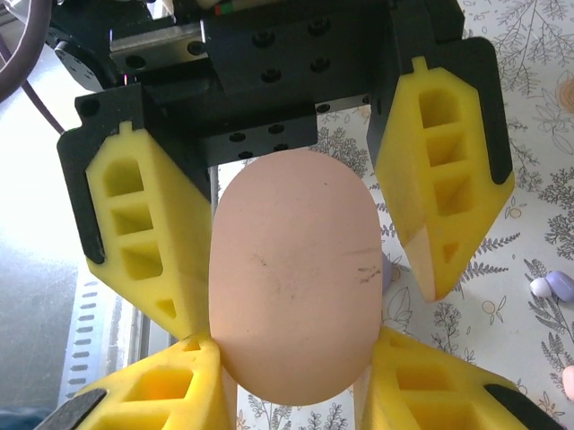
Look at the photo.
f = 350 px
**Question:** If the earbuds at x=554, y=288 must end up exactly halfway across the photo, which way does it travel, right or left?
**Answer:** left

**Question:** Which way should the earbuds at x=554, y=288 slide to get farther from the centre of the photo, left or right?
**Answer:** right

